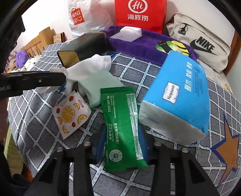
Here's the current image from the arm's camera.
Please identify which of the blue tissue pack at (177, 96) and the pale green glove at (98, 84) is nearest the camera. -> The blue tissue pack
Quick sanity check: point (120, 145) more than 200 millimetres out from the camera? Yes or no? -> No
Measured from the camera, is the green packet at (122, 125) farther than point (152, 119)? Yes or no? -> Yes
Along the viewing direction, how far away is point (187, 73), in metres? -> About 0.104 metres
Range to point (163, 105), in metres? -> About 0.082 metres
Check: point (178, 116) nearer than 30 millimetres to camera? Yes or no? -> No
